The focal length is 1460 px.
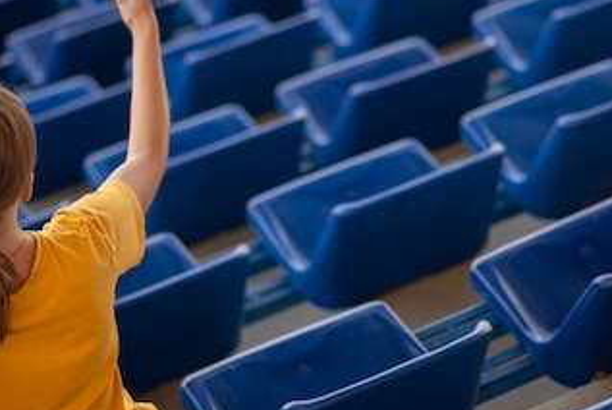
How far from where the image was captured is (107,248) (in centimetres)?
219

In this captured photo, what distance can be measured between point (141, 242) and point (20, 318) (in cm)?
26

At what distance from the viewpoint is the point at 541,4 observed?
437 centimetres

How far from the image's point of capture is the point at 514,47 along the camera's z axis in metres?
4.32

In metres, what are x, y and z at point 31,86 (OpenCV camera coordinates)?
(-0.91, -0.40, 4.90)

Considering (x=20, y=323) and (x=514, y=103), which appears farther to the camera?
(x=514, y=103)

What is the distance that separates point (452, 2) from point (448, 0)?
0.02m

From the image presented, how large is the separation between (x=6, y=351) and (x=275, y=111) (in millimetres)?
2547

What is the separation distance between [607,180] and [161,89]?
5.16 ft

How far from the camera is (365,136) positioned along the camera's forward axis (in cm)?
385

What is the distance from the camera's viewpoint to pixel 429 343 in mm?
3278

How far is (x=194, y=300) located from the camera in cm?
305

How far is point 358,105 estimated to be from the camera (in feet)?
12.3

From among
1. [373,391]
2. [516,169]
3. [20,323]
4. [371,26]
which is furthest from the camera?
[371,26]

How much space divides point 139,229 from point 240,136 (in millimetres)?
1397

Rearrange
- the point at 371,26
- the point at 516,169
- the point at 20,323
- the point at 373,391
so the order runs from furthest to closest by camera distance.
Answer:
the point at 371,26
the point at 516,169
the point at 373,391
the point at 20,323

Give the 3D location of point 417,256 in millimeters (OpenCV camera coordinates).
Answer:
(260, 119, 3384)

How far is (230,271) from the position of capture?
3.04 meters

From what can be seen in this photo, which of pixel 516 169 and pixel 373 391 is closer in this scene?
pixel 373 391

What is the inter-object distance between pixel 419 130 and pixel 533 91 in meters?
0.35

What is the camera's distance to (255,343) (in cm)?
365

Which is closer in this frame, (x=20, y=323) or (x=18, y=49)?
(x=20, y=323)

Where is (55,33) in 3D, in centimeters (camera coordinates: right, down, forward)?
(-85, -58, 495)
